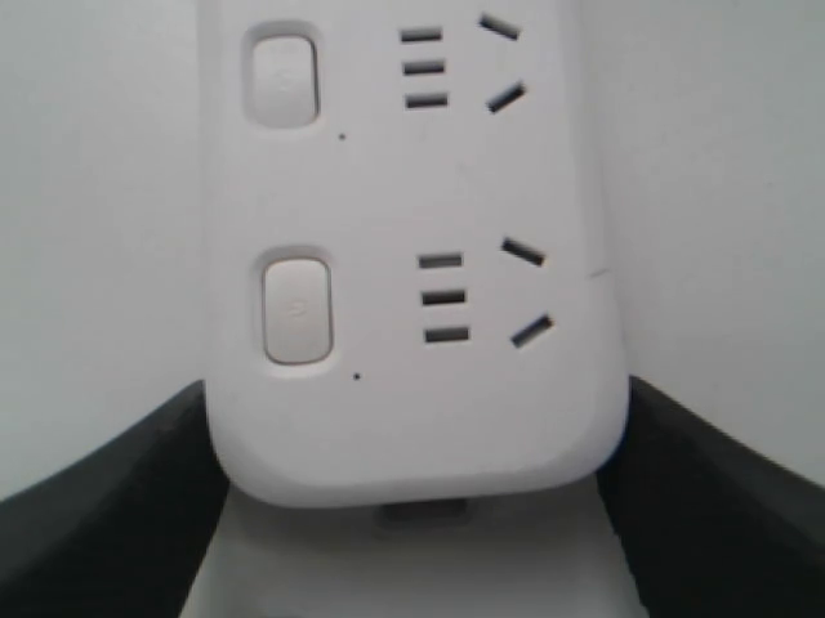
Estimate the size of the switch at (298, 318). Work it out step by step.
True span ≈ 1.7 cm
Endpoints: (298, 259), (298, 363)
Span in the image = 363 - 259 = 104 px
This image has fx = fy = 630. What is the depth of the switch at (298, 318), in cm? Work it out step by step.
Depth = focal length * true span / span in the image = 630 * 1.7 / 104 = 10.3 cm
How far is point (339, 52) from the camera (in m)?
0.109
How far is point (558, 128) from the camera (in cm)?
10.7
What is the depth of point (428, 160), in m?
0.105
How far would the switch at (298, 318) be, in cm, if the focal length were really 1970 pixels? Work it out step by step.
Depth = focal length * true span / span in the image = 1970 * 1.7 / 104 = 32.2 cm
